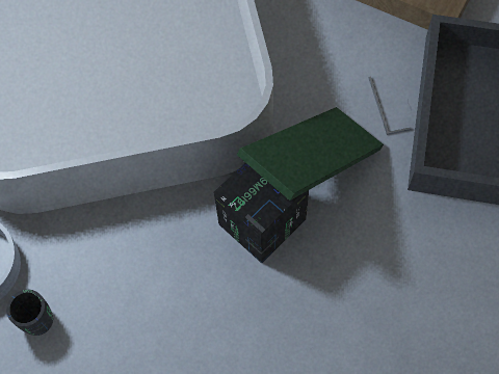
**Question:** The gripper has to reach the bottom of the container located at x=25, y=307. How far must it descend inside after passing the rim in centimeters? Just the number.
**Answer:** 4

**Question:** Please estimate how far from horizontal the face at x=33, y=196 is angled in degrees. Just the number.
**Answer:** 90

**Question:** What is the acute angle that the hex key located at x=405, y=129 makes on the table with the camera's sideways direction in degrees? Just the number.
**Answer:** 78

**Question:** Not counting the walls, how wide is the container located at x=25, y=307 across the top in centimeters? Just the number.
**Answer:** 3

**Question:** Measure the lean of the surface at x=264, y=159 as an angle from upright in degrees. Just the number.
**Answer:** 55

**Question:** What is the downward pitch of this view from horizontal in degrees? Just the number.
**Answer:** 65

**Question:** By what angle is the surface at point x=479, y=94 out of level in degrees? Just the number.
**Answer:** 0

